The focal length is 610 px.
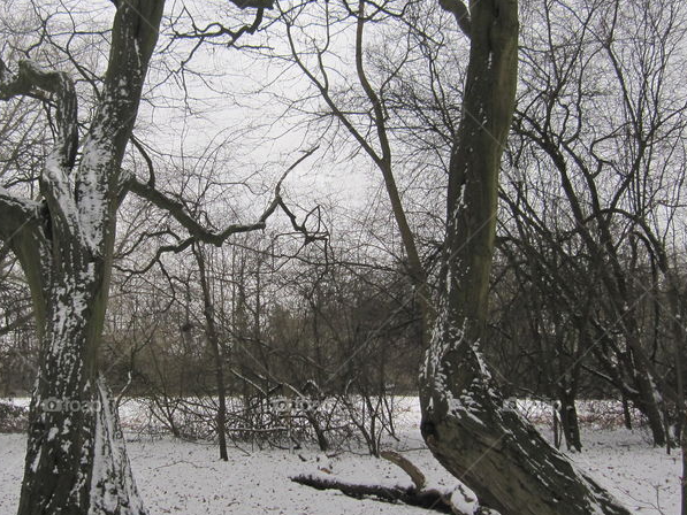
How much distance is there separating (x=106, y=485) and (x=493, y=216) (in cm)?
352

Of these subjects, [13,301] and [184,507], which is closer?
[184,507]

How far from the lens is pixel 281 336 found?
15.0 meters

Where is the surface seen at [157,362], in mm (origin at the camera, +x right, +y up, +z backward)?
(-4634, -2609, -14776)

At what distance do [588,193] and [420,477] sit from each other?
8858mm

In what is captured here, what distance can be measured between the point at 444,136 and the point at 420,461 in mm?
6194

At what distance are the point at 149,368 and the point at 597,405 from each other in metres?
13.8

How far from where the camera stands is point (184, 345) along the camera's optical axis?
1482cm

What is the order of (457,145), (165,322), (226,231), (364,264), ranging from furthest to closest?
(165,322) > (364,264) > (226,231) > (457,145)

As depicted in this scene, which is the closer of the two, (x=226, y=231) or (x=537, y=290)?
(x=226, y=231)

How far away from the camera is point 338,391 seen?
43.6ft

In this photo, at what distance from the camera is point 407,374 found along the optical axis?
1462 centimetres

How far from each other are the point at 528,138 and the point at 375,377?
5997mm

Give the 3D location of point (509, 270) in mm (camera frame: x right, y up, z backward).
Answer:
(3477, -273, -13454)

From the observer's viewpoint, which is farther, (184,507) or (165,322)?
(165,322)

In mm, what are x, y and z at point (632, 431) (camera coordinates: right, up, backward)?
(7280, -4430, -16519)

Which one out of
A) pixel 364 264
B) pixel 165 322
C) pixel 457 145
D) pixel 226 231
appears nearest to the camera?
pixel 457 145

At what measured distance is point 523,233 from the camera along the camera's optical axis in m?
11.6

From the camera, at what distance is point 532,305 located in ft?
43.3

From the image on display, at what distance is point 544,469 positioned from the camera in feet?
14.3

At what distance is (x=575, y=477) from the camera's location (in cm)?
446

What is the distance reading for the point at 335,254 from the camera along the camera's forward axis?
1297cm

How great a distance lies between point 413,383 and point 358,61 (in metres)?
7.75
